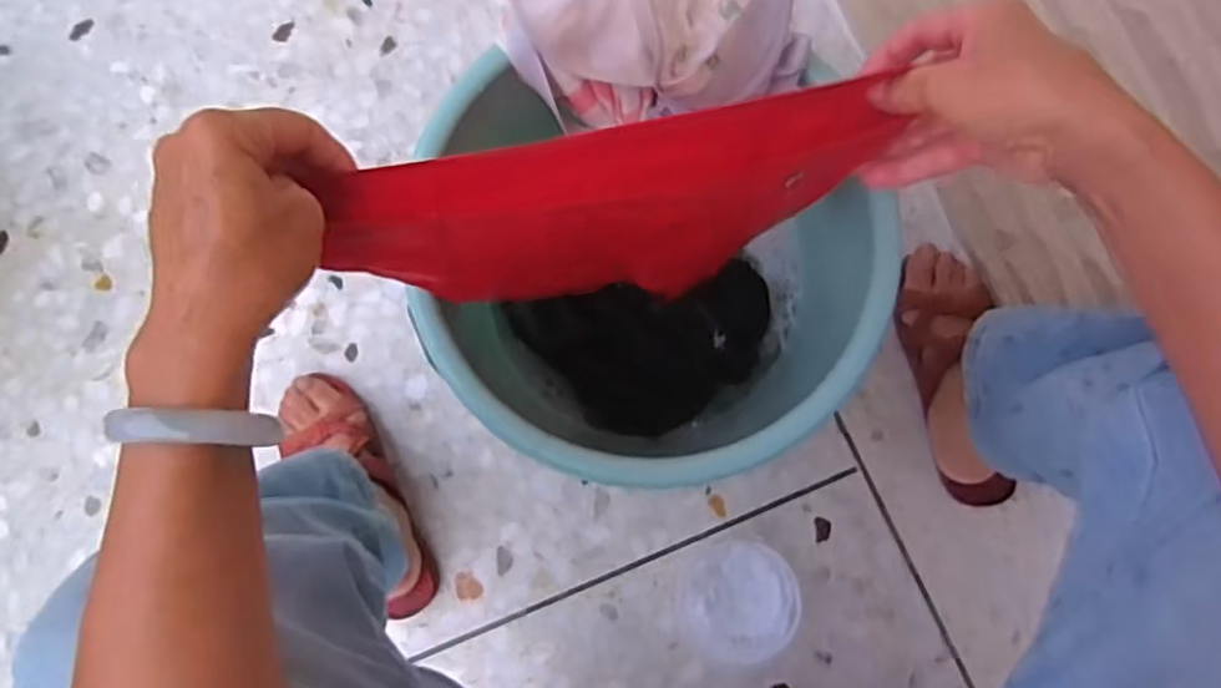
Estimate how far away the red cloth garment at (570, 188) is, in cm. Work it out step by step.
Edge pixels: (323, 231), (906, 122)
Physical span ≈ 35.2 cm
Span in the image = √((906 − 323)² + (231 − 122)²) = 593 px
Focal length ≈ 780 px
Depth = focal length × physical span ÷ span in the image = 780 × 35.2 ÷ 593 = 46.3 cm
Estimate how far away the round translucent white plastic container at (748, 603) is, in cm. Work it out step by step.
Edge pixels: (740, 539), (740, 667)
Physical span ≈ 12.1 cm
Span in the image = 667 − 539 = 128 px
Depth = focal length × physical span ÷ span in the image = 780 × 12.1 ÷ 128 = 73.7 cm
